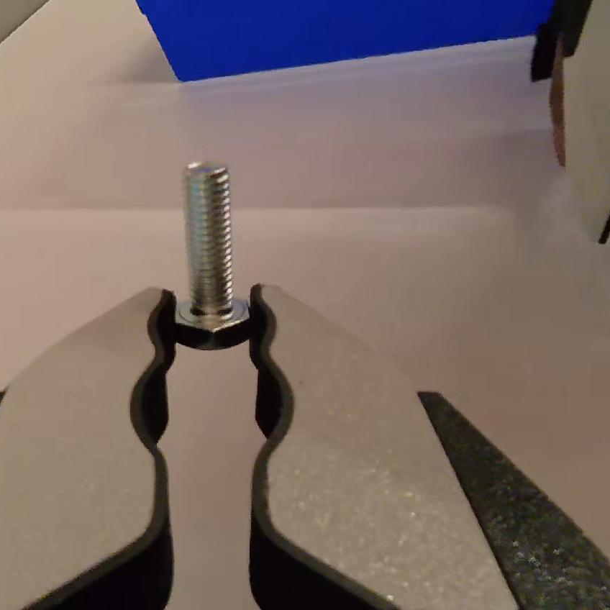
sensor-to-silver bolt located at [206, 245] distance	11.4 centimetres.
the surface at [206, 431] distance from viewpoint	20.3 centimetres.
foreground pick, the surface at [172, 321] vs the surface at [319, 540]	The surface at [319, 540].
depth at the surface at [452, 493]	8.1 centimetres.
the surface at [428, 406] camera depth	9.8 centimetres.
the surface at [249, 328] depth from viewpoint	12.2 centimetres.
the surface at [560, 408] depth from viewpoint	18.6 centimetres.
